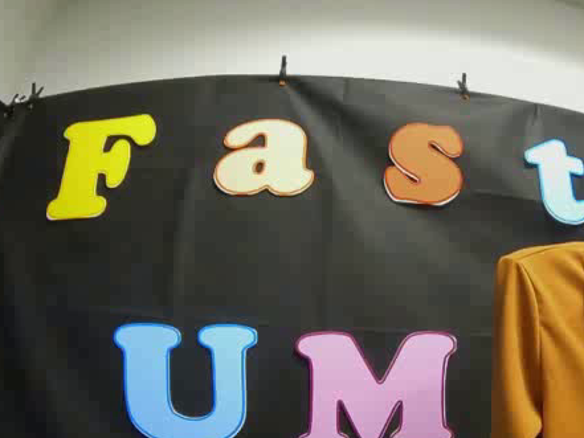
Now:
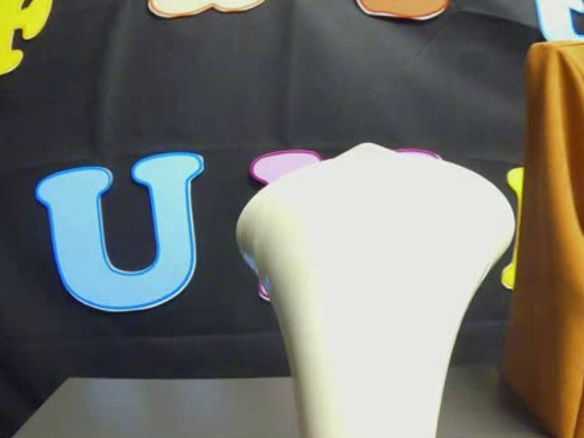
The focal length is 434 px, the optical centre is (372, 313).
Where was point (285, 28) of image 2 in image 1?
[326, 211]
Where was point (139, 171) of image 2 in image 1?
[204, 335]
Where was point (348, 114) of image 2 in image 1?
[378, 299]
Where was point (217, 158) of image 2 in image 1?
[269, 332]
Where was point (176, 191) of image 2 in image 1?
[234, 357]
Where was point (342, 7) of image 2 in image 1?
[373, 191]
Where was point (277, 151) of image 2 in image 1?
[318, 331]
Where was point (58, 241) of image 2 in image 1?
[129, 381]
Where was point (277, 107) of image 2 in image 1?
[318, 289]
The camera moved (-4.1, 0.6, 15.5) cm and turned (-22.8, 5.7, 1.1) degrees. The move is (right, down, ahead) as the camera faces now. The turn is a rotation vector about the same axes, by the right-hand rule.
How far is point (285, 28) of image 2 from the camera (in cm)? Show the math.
Match in image 1: (326, 211)
Lens distortion: too large to triangulate
Depth by eye ~ 63.7 cm
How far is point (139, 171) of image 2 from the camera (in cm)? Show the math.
Match in image 1: (204, 335)
Lens distortion: too large to triangulate
Depth by eye ~ 66.0 cm
